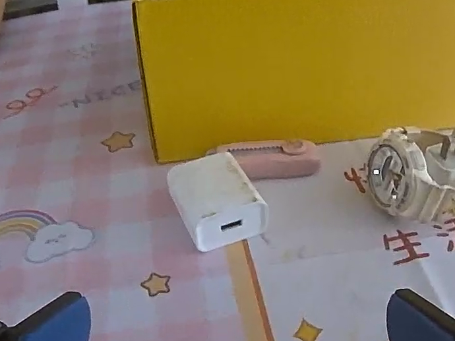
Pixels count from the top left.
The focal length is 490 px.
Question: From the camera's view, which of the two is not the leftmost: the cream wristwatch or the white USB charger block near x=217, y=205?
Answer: The cream wristwatch.

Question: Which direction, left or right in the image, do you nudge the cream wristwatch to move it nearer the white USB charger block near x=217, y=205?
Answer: Left.

